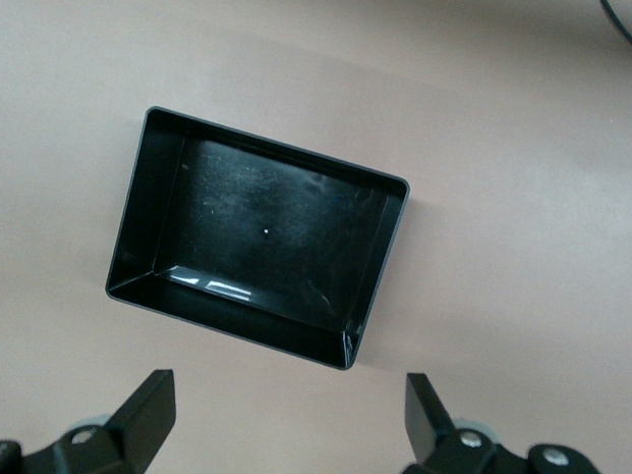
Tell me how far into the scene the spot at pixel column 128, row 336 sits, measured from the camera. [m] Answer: Depth: 0.601 metres.
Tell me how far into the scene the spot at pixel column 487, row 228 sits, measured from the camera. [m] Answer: Depth: 0.546 metres.
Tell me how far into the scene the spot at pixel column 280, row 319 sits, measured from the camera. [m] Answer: Depth: 0.567 metres.
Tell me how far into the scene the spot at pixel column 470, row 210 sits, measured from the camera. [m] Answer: Depth: 0.545 metres.
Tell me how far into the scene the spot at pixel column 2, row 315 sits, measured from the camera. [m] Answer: Depth: 0.611 metres.
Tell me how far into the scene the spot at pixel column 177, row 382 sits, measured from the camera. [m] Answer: Depth: 0.602 metres.
